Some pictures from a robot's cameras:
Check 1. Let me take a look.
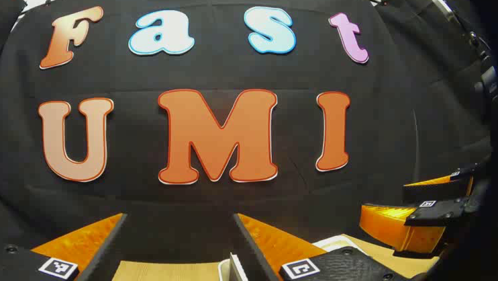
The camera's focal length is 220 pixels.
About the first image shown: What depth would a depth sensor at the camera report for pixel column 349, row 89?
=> Looking through the camera, pixel column 349, row 89 is about 0.784 meters away.
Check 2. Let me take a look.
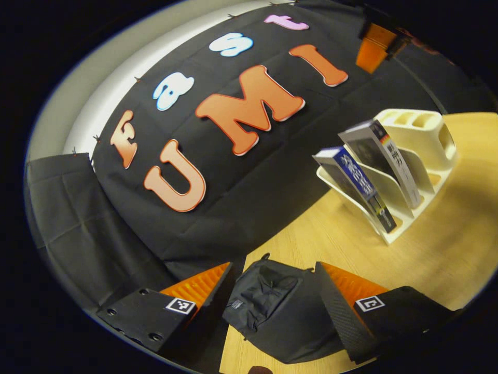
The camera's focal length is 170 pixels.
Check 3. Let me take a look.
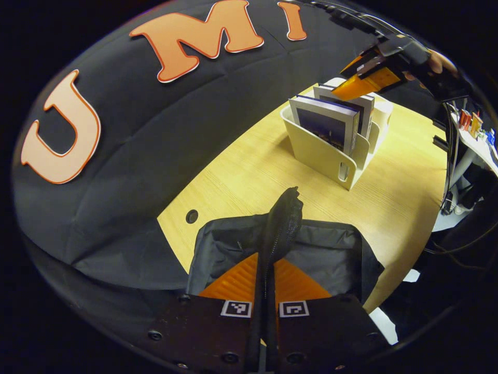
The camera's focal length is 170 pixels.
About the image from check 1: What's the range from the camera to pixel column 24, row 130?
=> The z-distance from the camera to pixel column 24, row 130 is 0.444 meters.
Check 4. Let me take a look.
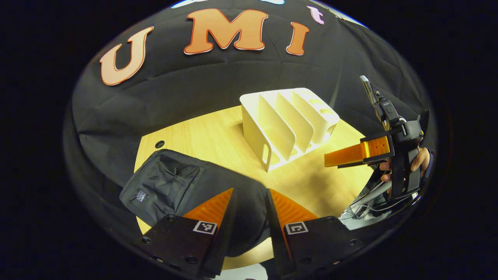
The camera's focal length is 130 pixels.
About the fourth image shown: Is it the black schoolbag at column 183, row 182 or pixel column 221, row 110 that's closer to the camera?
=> Of the black schoolbag at column 183, row 182 and pixel column 221, row 110, nearest the camera position is the black schoolbag at column 183, row 182.
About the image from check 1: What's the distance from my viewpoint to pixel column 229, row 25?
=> Pixel column 229, row 25 appears at a camera distance of 0.645 meters.
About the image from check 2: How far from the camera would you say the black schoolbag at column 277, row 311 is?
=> The black schoolbag at column 277, row 311 is at a depth of 0.273 meters.
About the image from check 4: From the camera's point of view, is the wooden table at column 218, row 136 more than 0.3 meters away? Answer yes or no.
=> Yes
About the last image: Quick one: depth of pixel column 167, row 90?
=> From the lens, pixel column 167, row 90 is about 0.449 meters away.
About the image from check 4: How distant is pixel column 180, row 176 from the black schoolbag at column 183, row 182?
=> The real-world distance between the black schoolbag at column 183, row 182 and pixel column 180, row 176 is approximately 0.026 meters.
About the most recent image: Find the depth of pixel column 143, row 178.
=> From the lens, pixel column 143, row 178 is about 0.269 meters away.
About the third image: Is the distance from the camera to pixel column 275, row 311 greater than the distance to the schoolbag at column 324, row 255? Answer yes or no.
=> No
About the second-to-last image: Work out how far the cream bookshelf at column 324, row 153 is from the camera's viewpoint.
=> The distance from the camera to the cream bookshelf at column 324, row 153 is 0.375 meters.
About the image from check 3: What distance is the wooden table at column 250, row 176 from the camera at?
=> The scene depth at the wooden table at column 250, row 176 is 0.566 meters.
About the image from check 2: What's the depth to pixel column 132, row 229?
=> In camera coordinates, pixel column 132, row 229 has a depth of 0.807 meters.
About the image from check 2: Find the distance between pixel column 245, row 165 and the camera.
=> Along the camera's viewing axis, pixel column 245, row 165 is 0.689 meters out.
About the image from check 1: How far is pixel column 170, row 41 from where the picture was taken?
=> Seen from the camera, pixel column 170, row 41 lies at a depth of 0.593 meters.
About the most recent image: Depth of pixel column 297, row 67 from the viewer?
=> Relative to the camera, pixel column 297, row 67 sits at a depth of 0.605 meters.
